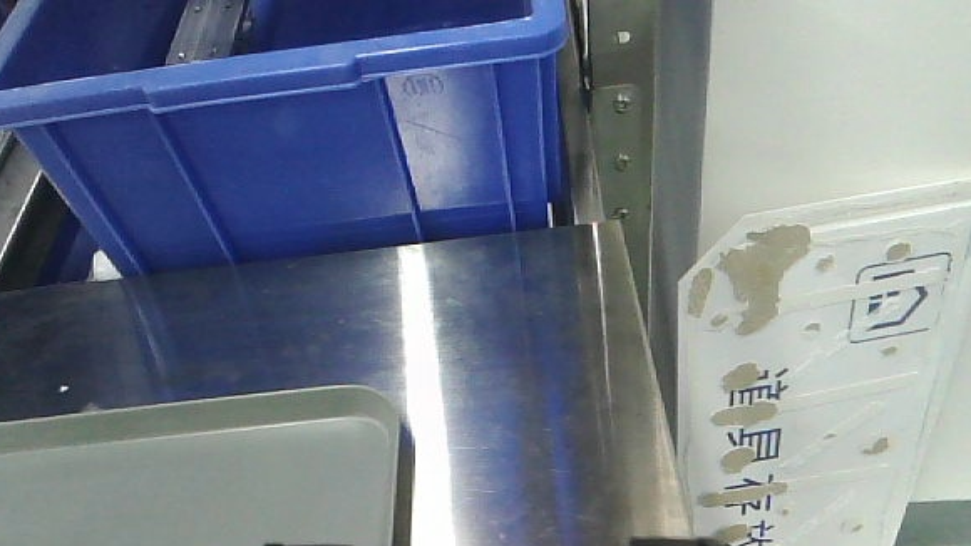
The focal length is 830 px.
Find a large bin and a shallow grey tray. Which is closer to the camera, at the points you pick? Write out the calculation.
Large bin: at (372, 124), depth ≈ 50.2 cm
Shallow grey tray: at (111, 528), depth ≈ 41.9 cm
Compare the depths: 41.9 < 50.2
Answer: shallow grey tray
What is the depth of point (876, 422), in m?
0.98
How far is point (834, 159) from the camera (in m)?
0.76
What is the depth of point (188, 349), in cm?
51.4
